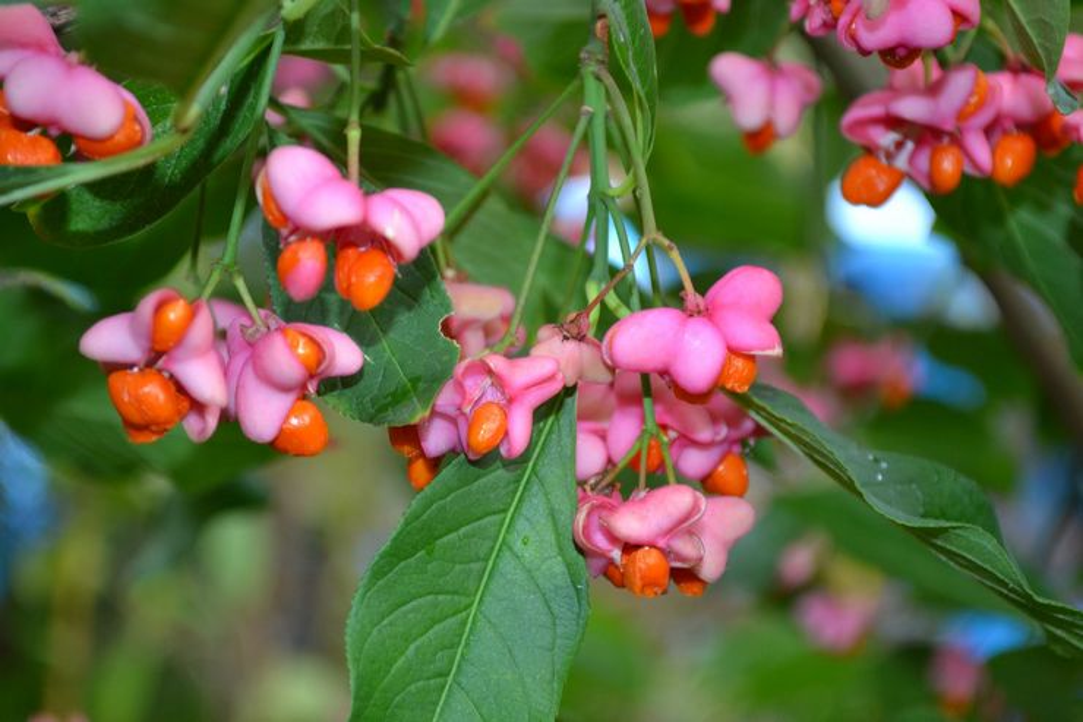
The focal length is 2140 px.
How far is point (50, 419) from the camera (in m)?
0.292
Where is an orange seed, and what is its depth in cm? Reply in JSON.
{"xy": [147, 402], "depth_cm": 19.5}
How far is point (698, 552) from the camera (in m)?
0.207
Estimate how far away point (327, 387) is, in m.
0.206
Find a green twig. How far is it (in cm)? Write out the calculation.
Pixel: (543, 233)
Opposite edges: (499, 350), (584, 116)
Span in pixels = √((584 - 499)² + (350 - 116)²) = 249 px
Real span ≈ 2.4 cm
Distance = focal length × real span / span in pixels = 2140 × 2.4 / 249 = 20.6 cm
